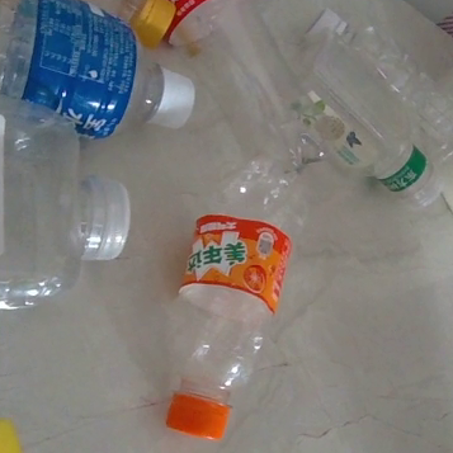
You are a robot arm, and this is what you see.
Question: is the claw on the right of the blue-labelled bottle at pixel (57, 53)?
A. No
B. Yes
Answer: B

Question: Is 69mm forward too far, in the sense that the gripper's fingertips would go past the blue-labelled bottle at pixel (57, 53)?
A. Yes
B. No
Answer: B

